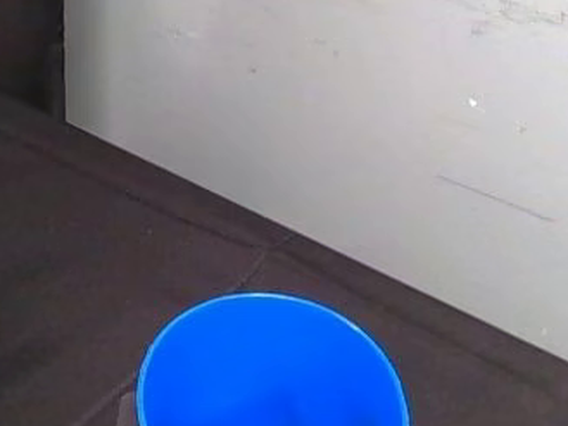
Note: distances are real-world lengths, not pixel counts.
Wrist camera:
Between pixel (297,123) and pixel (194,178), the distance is two hundred millimetres.
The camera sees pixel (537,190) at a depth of six hundred seventy-nine millimetres.
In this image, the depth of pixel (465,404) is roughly four hundred seven millimetres.
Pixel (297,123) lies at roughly eight hundred two millimetres from the camera.
